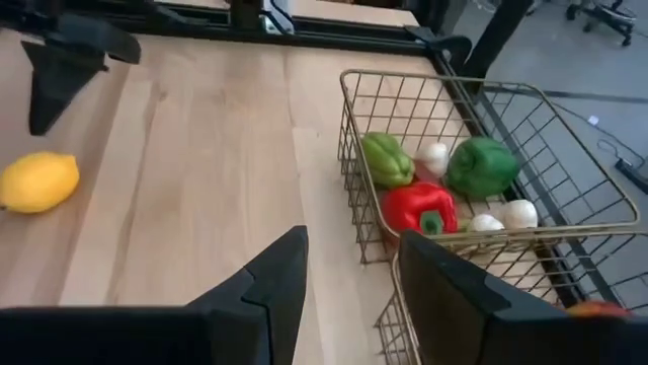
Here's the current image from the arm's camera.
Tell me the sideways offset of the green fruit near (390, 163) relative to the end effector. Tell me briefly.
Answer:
Looks like 61 mm right.
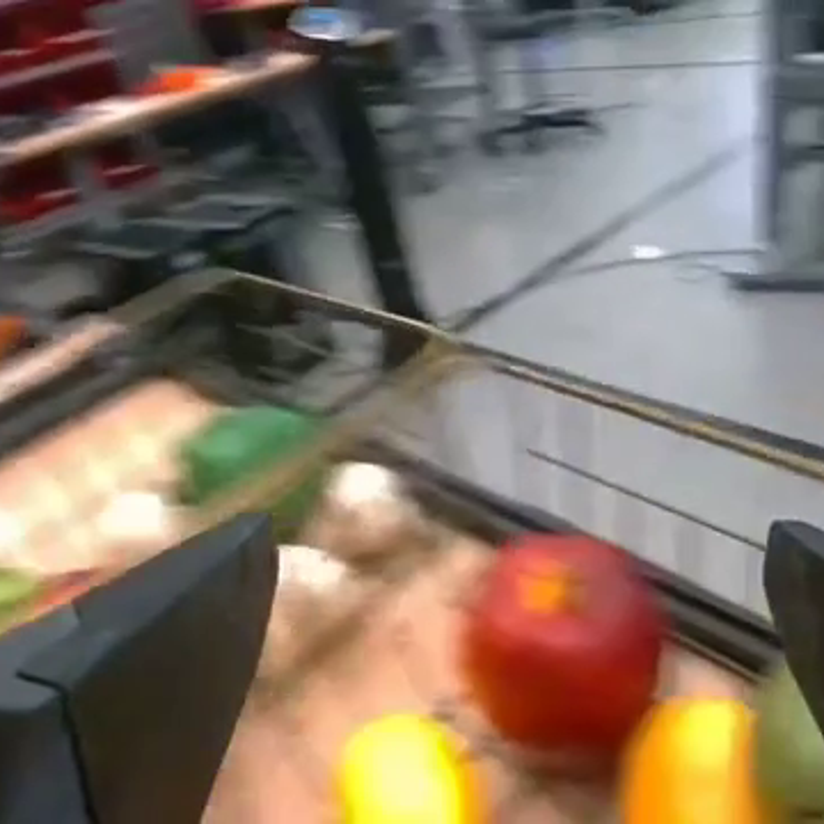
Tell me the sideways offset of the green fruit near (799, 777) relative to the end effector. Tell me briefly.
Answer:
Looks like 82 mm right.
